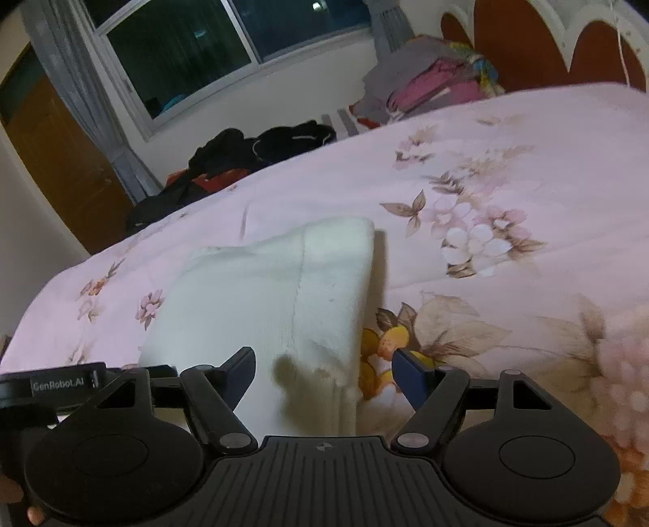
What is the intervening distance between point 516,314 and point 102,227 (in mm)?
2697

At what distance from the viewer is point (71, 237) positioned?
2017mm

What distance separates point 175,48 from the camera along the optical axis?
51.12 inches

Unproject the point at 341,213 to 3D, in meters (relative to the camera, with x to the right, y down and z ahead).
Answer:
(0.018, -0.071, 0.321)

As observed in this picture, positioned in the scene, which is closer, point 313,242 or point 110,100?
point 313,242

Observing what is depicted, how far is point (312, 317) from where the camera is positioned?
176 mm

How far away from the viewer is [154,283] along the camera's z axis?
1.202 feet

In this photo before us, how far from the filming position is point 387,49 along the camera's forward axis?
1341 mm

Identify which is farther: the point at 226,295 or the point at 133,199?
the point at 133,199

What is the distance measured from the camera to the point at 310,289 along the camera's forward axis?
210mm

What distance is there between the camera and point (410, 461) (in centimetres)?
5.1

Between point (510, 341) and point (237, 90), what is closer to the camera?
point (510, 341)

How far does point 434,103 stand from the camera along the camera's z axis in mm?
992

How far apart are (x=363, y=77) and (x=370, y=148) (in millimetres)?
1532

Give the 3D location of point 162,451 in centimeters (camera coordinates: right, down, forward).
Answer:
(-3.3, 3.5, 4.8)

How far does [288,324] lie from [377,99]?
1.409 metres

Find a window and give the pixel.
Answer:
(227, 41)

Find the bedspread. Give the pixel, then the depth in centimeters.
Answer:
[507, 195], 24.7 centimeters

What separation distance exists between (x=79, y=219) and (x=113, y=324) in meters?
2.419
